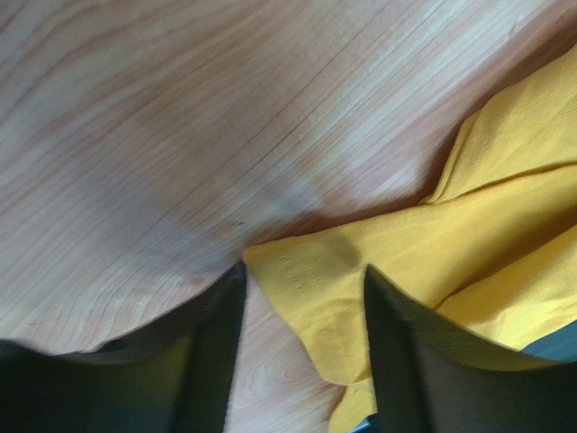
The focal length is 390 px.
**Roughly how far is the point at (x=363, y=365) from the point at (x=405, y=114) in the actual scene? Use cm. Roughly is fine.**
About 15 centimeters apart.

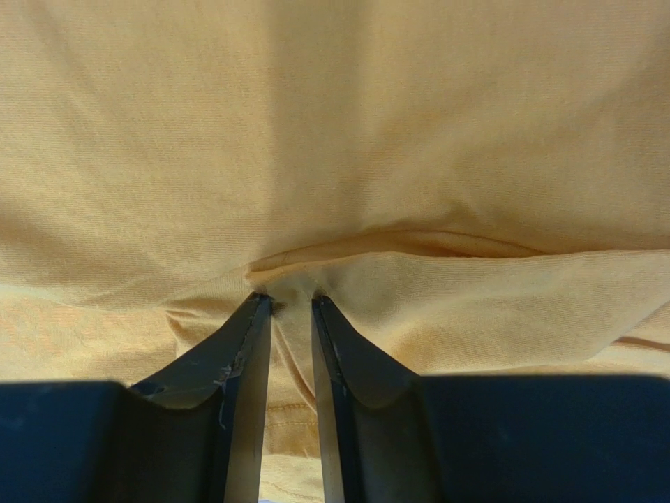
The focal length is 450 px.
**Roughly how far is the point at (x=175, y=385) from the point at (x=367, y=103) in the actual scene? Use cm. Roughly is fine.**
About 8 centimeters apart.

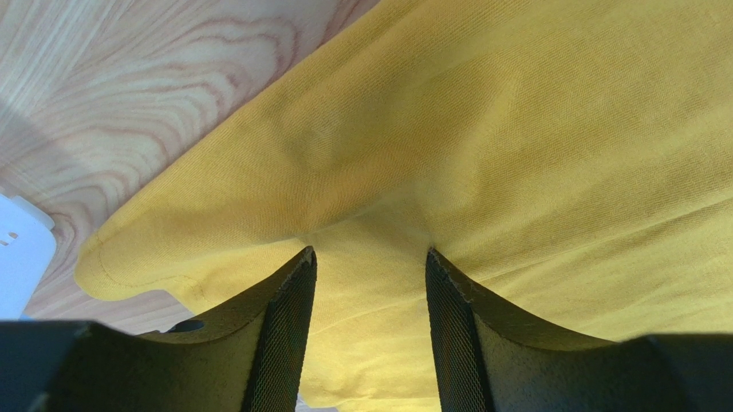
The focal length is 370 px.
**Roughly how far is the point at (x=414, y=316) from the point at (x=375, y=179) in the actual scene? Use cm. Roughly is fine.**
About 8 centimeters apart.

